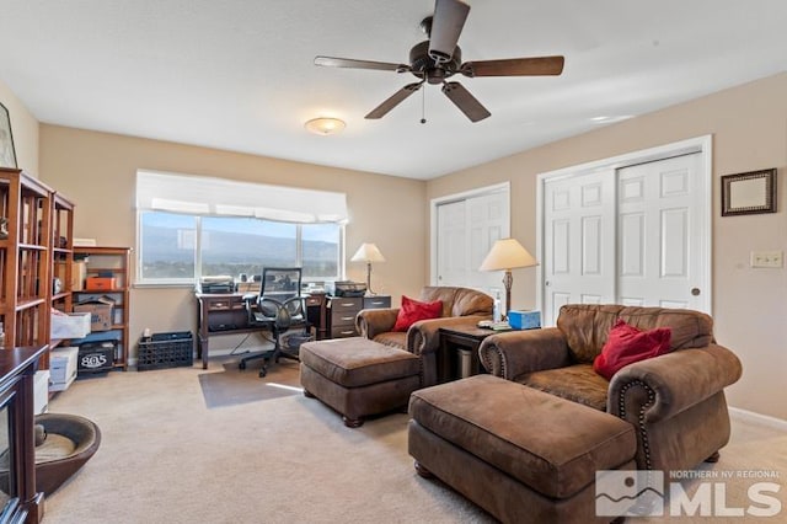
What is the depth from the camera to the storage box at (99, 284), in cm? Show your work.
Opposite edges: (85, 283), (117, 283)
Actual size across the view: about 31.3 cm
Size in pixels = 117 - 85 = 32 px
Focal length: about 400 px
Distance = focal length * actual size / size in pixels = 400 * 31.3 / 32 = 391.2 cm
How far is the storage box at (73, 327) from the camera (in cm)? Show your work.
Opposite edges: (50, 325), (90, 325)
Actual size across the view: about 32.6 cm
Size in pixels = 90 - 50 = 40 px
Distance = focal length * actual size / size in pixels = 400 * 32.6 / 40 = 326.0 cm
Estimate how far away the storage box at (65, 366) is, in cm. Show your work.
Opposite edges: (64, 347), (62, 391)
Actual size across the view: about 35.3 cm
Size in pixels = sqrt((64 - 62)^2 + (391 - 347)^2) = 44 px
Distance = focal length * actual size / size in pixels = 400 * 35.3 / 44 = 320.9 cm
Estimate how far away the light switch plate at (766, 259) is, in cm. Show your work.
Opposite edges: (750, 260), (784, 259)
Actual size across the view: about 23.5 cm
Size in pixels = sqrt((784 - 750)^2 + (260 - 259)^2) = 34 px
Distance = focal length * actual size / size in pixels = 400 * 23.5 / 34 = 276.5 cm
